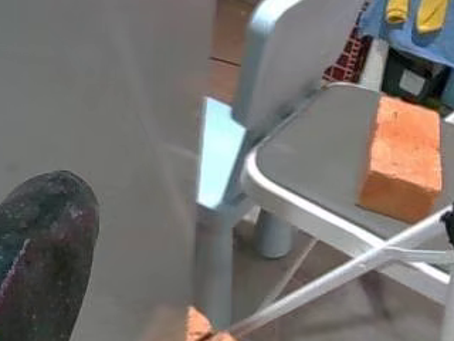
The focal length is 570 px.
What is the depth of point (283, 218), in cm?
77.0
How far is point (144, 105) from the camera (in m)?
0.45
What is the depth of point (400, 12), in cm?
159.4
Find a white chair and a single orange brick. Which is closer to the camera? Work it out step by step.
White chair: pixel (345, 145), depth ≈ 85.2 cm
Single orange brick: pixel (402, 157), depth ≈ 76.0 cm
Depths: 76.0 < 85.2
Closer: single orange brick
